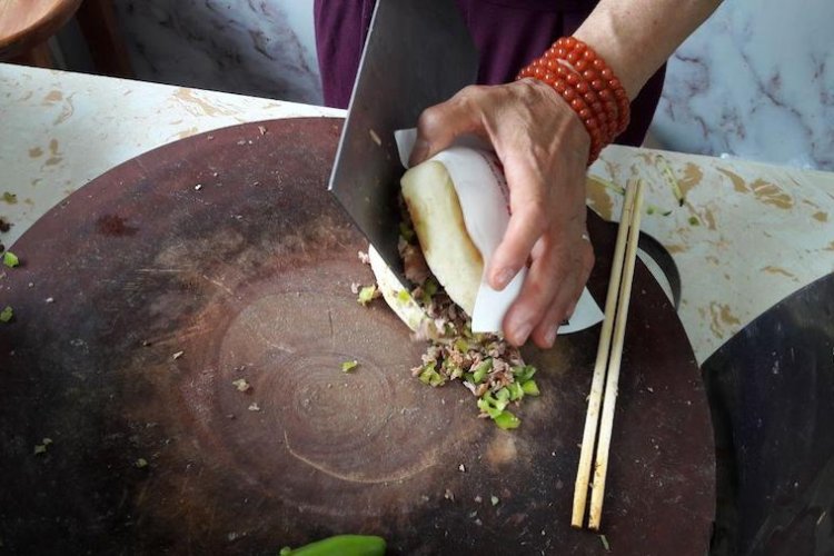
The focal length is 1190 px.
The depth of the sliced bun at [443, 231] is 71.9 centimeters.
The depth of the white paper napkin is 72.3 centimeters.
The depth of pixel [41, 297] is 74.5 centimeters.
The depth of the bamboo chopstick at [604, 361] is 75.1 centimeters.
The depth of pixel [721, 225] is 92.4 centimeters.
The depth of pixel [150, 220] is 79.4 centimeters.
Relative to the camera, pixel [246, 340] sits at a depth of 75.1 centimeters.
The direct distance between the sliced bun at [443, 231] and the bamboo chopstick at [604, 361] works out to 13.4 centimeters.
